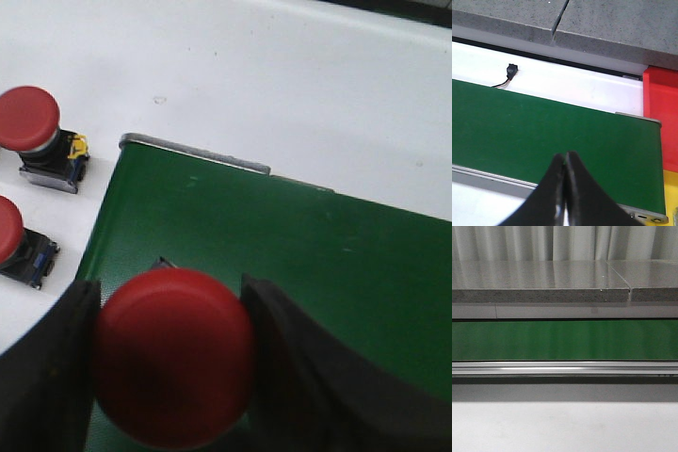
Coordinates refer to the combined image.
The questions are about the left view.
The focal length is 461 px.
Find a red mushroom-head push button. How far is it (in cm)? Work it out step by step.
Position in the image: (173, 370)
Opposite edges: (92, 354), (252, 354)
Apparent span = 252 - 92 = 160 px
Actual span ~ 3.6 cm
Distance = focal length * actual span / apparent span = 461 * 3.6 / 160 = 10.4 cm
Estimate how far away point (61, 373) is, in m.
0.083
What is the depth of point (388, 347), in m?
0.207
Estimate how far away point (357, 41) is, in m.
0.344
